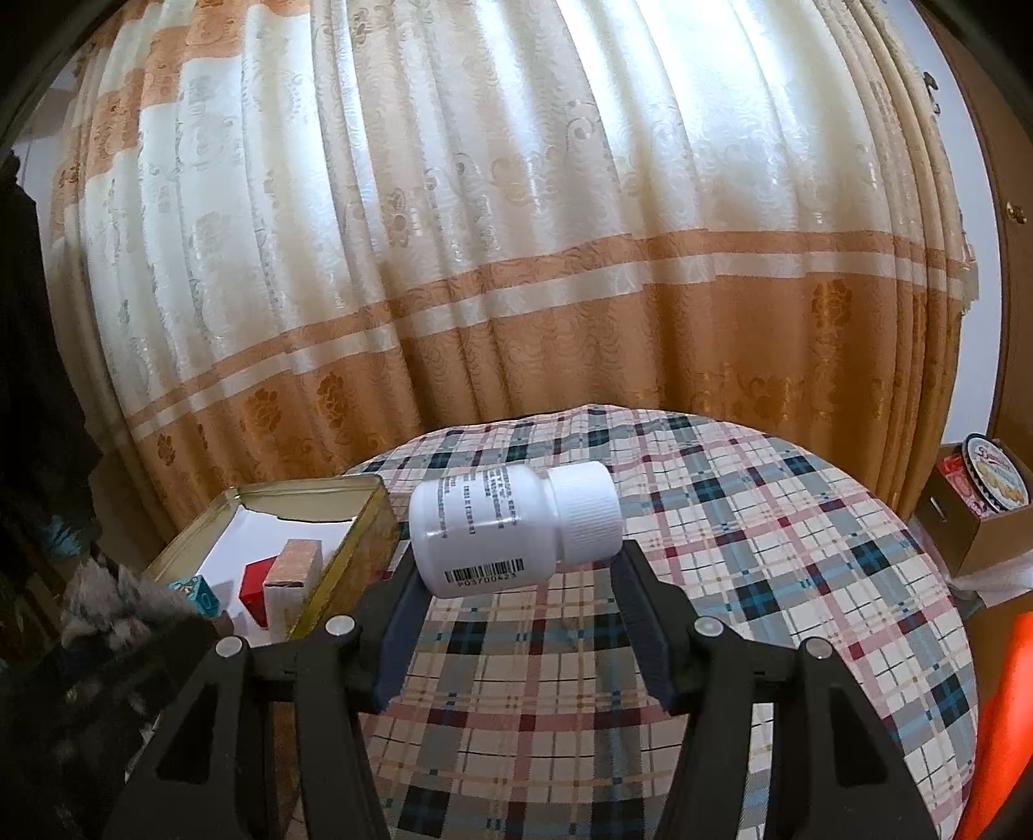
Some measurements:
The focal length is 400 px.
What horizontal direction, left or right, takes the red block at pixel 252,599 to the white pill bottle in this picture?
Right
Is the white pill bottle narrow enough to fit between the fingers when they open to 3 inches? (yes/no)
Yes
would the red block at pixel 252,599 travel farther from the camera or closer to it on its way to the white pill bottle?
Closer
